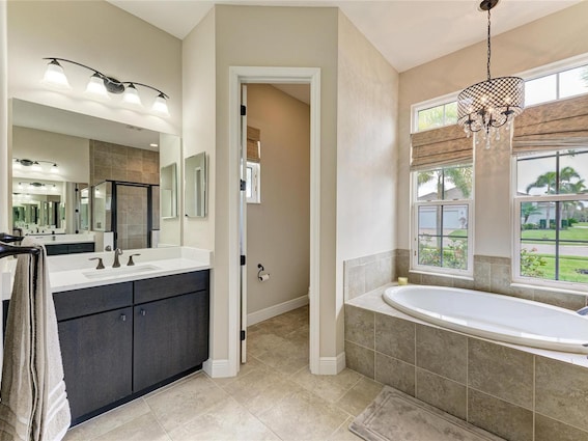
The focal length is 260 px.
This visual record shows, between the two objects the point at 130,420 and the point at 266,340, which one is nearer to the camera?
the point at 130,420

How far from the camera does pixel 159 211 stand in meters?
2.35

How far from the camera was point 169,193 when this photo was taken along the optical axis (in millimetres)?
2396

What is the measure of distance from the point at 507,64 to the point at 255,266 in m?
3.21

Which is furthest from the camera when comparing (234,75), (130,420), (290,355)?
(290,355)

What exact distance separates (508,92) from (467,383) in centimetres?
191

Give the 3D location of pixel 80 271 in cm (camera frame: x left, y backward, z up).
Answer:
(152, -191, -36)

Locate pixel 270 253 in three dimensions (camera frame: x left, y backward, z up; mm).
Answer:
(291, -3254, -407)

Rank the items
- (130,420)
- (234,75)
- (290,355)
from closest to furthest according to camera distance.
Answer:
(130,420) < (234,75) < (290,355)

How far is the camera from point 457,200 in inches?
107

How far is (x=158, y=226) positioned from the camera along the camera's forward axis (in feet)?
7.73

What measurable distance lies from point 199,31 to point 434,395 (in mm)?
3267

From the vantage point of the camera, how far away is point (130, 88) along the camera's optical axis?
7.06 ft

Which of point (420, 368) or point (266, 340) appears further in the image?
point (266, 340)

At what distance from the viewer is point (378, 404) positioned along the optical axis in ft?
5.76

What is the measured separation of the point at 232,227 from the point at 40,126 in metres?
1.45

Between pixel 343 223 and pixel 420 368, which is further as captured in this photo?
pixel 343 223

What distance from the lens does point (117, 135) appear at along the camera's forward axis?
2159 millimetres

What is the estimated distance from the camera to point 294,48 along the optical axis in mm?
2065

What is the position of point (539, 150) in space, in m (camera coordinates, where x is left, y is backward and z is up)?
(-2.10, -2.22, 0.59)

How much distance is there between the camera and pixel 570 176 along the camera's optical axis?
2.16 metres

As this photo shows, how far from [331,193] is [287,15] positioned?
142 cm

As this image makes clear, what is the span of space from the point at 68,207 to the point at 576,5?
4238 mm
